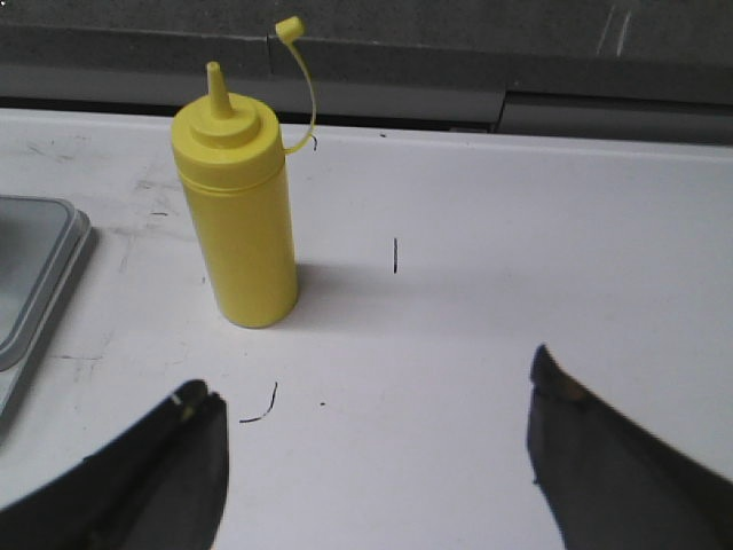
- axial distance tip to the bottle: 20.3 cm
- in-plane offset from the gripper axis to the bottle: 7.5 cm left and 2.0 cm up
